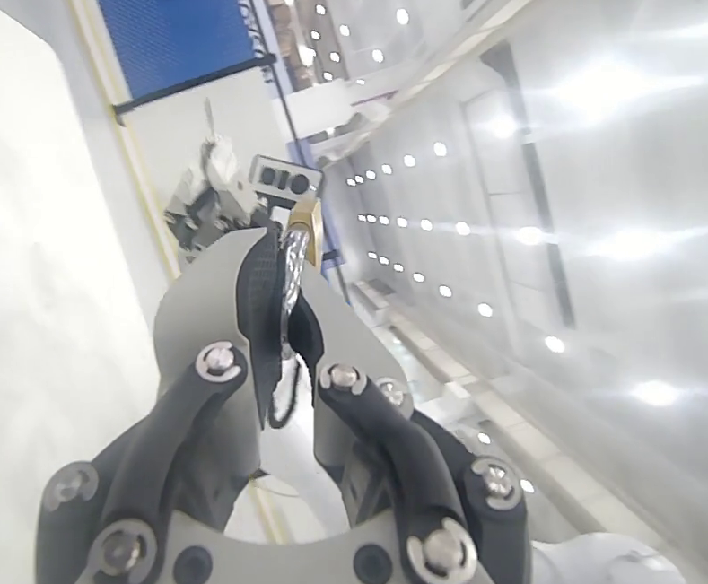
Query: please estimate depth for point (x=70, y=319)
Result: Close to 41.6 cm.
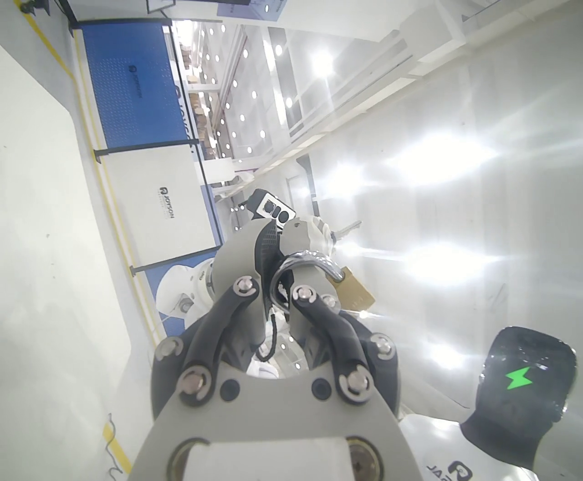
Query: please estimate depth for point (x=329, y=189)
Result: Close to 499.9 cm.
